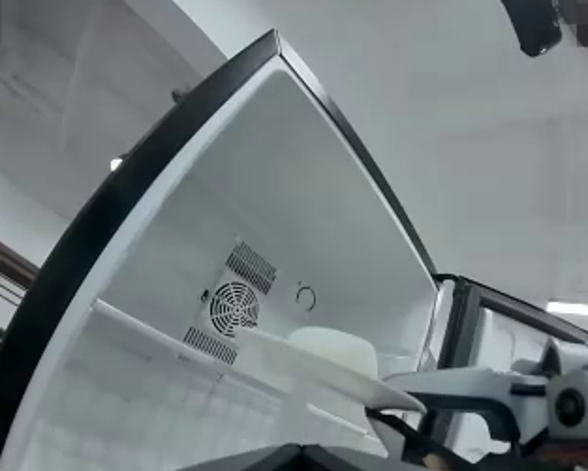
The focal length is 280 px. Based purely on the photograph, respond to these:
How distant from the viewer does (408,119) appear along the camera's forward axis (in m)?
2.179

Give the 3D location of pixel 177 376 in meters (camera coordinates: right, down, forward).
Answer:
(-0.161, 0.185, 0.334)

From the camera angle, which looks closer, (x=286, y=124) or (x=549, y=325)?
(x=286, y=124)

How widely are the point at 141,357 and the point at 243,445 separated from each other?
8.93 inches

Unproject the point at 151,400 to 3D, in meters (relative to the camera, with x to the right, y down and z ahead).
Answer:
(-0.190, 0.207, 0.302)

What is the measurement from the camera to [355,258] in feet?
1.385

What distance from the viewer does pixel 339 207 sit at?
1.171ft

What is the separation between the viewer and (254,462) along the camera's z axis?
7.4 centimetres

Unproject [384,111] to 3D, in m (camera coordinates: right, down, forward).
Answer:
(0.681, -0.976, 2.167)

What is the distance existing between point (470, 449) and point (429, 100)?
91.00 inches

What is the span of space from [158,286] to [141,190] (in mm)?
225

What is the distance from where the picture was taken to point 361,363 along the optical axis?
0.499ft

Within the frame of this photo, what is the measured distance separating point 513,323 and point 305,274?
350 millimetres

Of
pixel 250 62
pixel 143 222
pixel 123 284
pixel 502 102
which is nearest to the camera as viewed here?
pixel 143 222

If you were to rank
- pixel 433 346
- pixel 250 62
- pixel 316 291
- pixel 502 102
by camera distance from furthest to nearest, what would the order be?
pixel 502 102 → pixel 316 291 → pixel 433 346 → pixel 250 62

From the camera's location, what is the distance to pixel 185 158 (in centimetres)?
17.7

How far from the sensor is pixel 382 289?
1.479ft

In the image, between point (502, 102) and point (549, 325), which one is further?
point (502, 102)

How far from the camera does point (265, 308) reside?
0.445 meters

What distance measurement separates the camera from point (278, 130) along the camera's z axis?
300 mm

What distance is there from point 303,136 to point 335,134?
3.3cm

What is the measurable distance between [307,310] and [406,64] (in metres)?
2.068

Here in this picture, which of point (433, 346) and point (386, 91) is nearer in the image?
point (433, 346)
